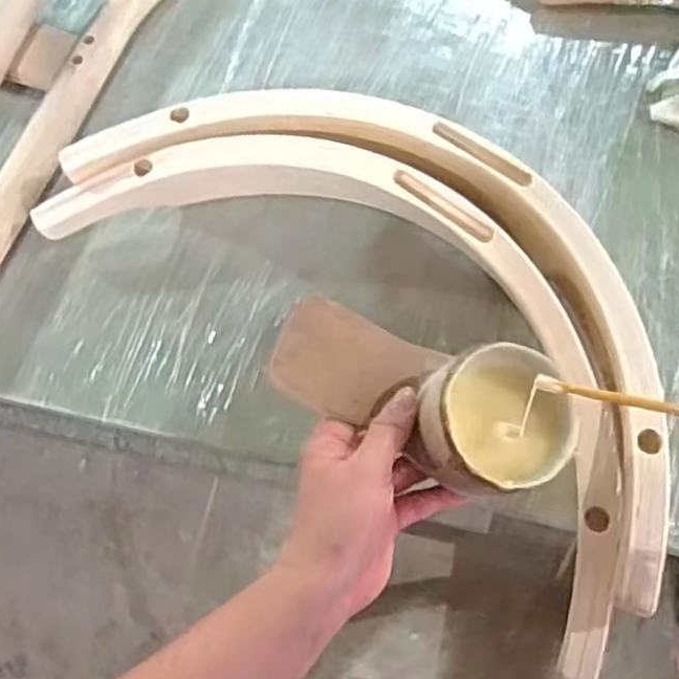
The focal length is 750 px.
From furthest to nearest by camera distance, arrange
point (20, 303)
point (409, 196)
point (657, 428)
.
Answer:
point (20, 303), point (409, 196), point (657, 428)

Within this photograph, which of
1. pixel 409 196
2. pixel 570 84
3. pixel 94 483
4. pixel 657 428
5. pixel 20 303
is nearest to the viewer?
pixel 657 428

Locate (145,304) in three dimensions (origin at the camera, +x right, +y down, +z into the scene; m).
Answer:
(-0.159, -0.029, 0.626)

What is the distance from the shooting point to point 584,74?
2.278 ft

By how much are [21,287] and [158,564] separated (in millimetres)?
847

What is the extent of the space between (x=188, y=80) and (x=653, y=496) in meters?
0.548

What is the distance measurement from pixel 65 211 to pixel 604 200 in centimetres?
44.4

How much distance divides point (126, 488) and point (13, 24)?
0.890 m

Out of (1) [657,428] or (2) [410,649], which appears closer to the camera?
(1) [657,428]

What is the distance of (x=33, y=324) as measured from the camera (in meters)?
0.622

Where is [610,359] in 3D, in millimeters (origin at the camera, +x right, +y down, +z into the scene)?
(177, 13, 487)

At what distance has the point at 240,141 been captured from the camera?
60.8cm

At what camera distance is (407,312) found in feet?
1.989

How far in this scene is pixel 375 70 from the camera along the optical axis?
0.712m

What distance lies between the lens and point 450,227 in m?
0.541

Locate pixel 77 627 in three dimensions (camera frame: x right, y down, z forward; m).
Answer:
(-0.426, 0.467, 1.251)

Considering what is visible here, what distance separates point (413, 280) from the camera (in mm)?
616

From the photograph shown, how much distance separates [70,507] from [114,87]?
0.922 m

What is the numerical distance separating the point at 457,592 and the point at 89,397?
2.865ft

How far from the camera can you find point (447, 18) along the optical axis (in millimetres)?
730

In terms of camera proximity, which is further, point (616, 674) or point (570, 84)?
point (616, 674)

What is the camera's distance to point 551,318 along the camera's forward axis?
50.3 cm

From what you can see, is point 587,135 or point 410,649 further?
point 410,649
